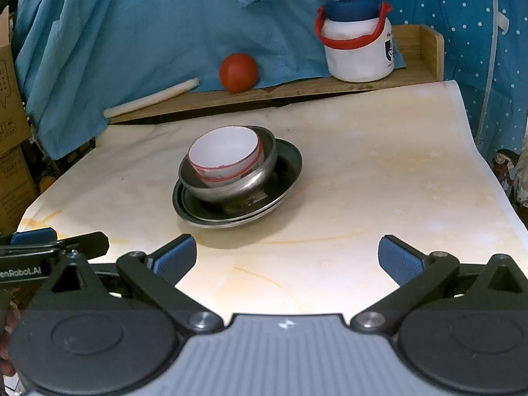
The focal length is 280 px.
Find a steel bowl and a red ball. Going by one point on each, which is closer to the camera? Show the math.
Steel bowl: pixel (253, 184), depth ~ 30.5 cm
Red ball: pixel (239, 73), depth ~ 45.4 cm
Comparison: 30.5 < 45.4
Answer: steel bowl
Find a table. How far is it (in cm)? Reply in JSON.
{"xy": [399, 170], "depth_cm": 34.4}
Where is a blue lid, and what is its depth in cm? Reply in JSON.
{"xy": [352, 10], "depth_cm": 34.9}
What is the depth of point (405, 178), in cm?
33.3
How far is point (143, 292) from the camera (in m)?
0.063
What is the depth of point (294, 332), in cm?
5.2
